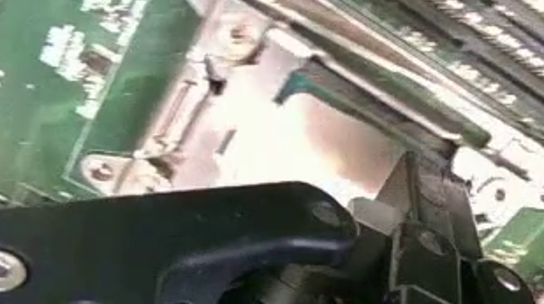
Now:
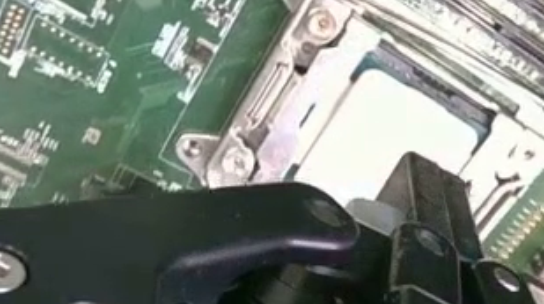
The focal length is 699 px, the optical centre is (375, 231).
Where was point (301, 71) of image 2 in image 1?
[219, 89]
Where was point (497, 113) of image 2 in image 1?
[460, 145]
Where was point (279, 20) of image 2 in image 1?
[189, 27]
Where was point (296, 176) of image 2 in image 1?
hidden
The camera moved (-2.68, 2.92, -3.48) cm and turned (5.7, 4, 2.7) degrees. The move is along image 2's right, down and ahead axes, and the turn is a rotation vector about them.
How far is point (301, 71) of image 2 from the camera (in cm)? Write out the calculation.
Same point in image 1: (219, 89)
Lens distortion: small
Without the rotation = (219, 89) rotated by (-5.7, -4, -2.7) degrees = (165, 167)
Disparity in x = 165 − 301 = -136 px
Pixels from centre = 165 − 375 = -210 px
Depth = (focal length × move right − pixels from centre × move ahead) ÷ disparity = (699 × (-2.68) − (-210) × (-3.48)) ÷ (-136) = (-1873.32 − 730.8) ÷ (-136) = -2604.12 ÷ (-136) = 19.1 cm
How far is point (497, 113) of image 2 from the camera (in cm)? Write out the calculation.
Same point in image 1: (460, 145)
Lens distortion: small
Without the rotation = (460, 145) rotated by (-5.7, -4, -2.7) degrees = (408, 213)
Disparity in y = 213 − 113 = 100 px
Pixels from centre = 213 − 231 = -18 px
Depth = (focal length × move down − pixels from centre × move ahead) ÷ disparity = (699 × 2.92 − (-18) × (-3.48)) ÷ 100 = (2041.08 − 62.64) ÷ 100 = 1978.44 ÷ 100 = 19.8 cm
